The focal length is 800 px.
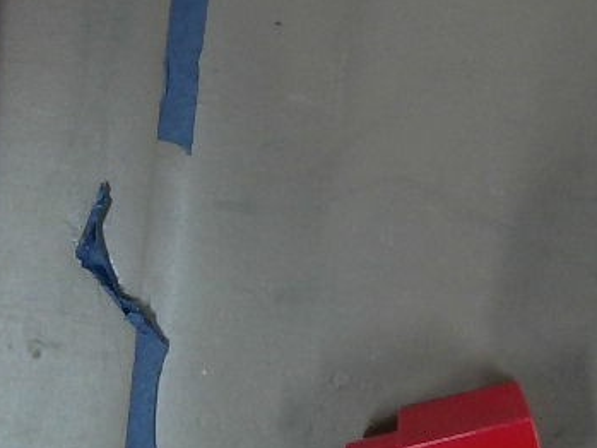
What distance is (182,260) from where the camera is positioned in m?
0.238

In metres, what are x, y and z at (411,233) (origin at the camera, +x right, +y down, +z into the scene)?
(0.032, 0.003, 0.228)

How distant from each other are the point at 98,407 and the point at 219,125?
0.306 feet

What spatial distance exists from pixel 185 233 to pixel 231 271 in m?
0.017

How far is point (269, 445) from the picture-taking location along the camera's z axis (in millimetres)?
242

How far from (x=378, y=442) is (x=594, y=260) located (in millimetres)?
81

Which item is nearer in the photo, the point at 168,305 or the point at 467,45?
the point at 467,45

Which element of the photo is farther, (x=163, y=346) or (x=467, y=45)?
(x=163, y=346)

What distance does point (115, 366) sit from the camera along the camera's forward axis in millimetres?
245

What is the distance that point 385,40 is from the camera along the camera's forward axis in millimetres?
222

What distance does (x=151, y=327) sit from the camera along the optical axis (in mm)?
241

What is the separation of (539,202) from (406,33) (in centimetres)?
6.0

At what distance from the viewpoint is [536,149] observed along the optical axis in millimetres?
220

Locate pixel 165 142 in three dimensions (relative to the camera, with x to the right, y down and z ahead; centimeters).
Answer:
(-3.7, -2.3, 23.4)

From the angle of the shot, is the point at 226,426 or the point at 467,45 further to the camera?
the point at 226,426

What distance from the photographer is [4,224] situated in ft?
0.799

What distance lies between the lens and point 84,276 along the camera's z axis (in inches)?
9.54

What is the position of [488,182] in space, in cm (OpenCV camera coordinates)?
(5.4, -1.2, 22.3)

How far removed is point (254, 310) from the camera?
23.7 centimetres

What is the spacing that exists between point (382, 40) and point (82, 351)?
127 millimetres
